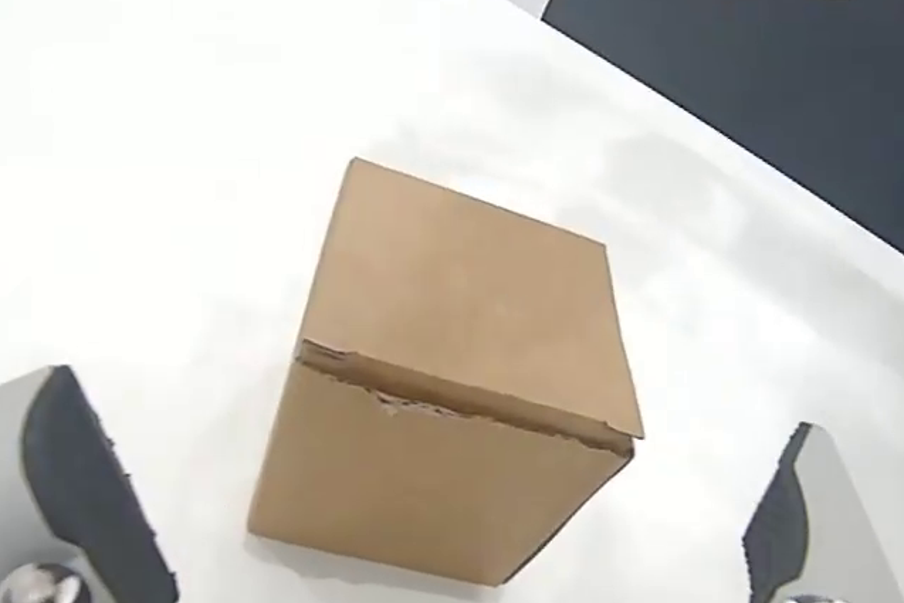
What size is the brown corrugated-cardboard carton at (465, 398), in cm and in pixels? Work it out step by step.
Actual span ≈ 11.3 cm
Edge pixels: (417, 571), (517, 214)
Span in pixels = √((517 − 417)² + (571 − 214)²) = 371 px
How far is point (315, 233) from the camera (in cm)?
29.7
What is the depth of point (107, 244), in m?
0.255
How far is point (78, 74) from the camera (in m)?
0.305
